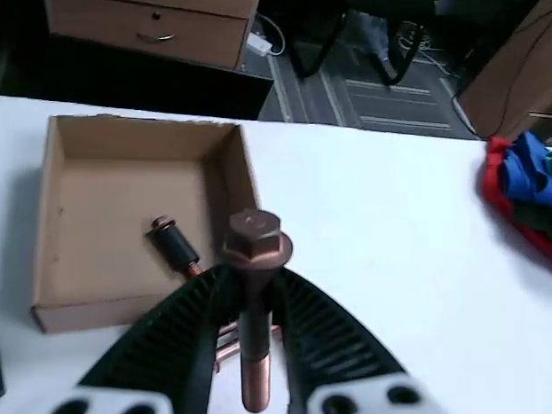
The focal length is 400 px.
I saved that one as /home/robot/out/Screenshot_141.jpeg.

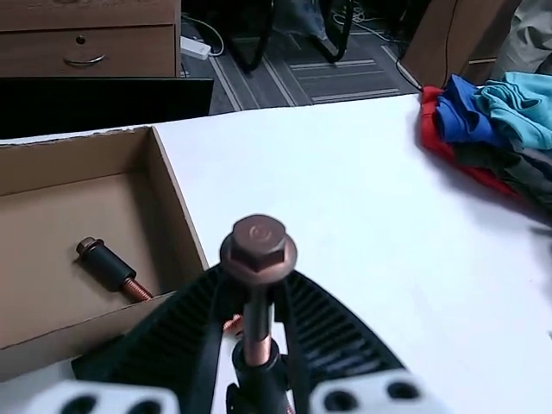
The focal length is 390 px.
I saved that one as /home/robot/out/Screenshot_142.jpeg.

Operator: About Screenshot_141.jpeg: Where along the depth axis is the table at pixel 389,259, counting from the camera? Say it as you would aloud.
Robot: Four hundred eight millimetres
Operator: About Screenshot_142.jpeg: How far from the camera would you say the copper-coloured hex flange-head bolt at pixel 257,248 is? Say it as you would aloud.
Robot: One hundred fifteen millimetres
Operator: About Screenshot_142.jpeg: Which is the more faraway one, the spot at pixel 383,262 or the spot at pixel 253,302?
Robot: The spot at pixel 383,262
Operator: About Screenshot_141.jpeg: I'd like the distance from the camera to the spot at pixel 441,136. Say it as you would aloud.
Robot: Two thousand thirty-three millimetres
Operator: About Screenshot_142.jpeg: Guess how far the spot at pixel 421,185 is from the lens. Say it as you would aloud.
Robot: Four hundred forty-two millimetres
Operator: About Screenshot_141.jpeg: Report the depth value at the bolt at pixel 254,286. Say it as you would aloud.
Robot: One hundred twenty-four millimetres
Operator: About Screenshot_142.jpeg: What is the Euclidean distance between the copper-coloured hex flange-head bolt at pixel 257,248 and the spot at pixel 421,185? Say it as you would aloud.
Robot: Three hundred seventy millimetres
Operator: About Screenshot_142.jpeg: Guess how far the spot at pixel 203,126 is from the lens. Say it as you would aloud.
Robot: Four hundred forty-one millimetres
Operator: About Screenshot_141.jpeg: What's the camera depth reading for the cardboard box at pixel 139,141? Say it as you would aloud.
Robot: Three hundred seventy-six millimetres
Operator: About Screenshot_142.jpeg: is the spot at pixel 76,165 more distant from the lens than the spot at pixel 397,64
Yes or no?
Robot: No
